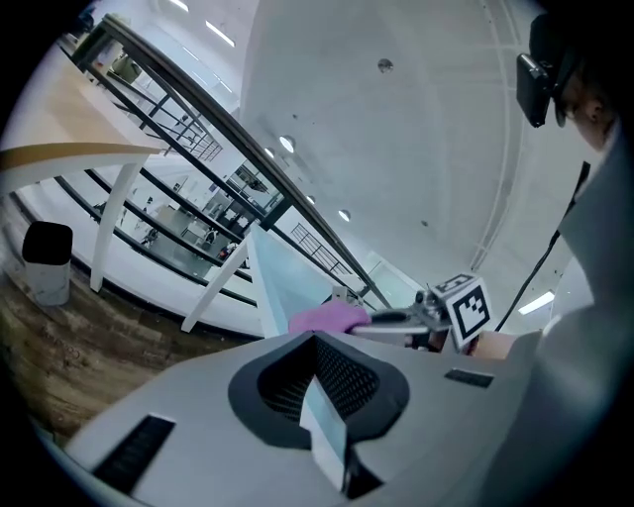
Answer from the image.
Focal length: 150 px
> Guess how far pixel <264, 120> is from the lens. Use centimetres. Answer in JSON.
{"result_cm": 393.5}
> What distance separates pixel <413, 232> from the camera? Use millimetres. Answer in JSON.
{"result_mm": 3883}
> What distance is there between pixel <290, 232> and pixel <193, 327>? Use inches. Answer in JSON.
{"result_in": 243.4}
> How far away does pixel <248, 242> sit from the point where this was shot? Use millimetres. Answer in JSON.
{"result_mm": 570}
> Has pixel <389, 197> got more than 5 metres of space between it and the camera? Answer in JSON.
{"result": false}
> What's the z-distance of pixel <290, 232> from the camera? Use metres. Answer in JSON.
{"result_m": 6.708}
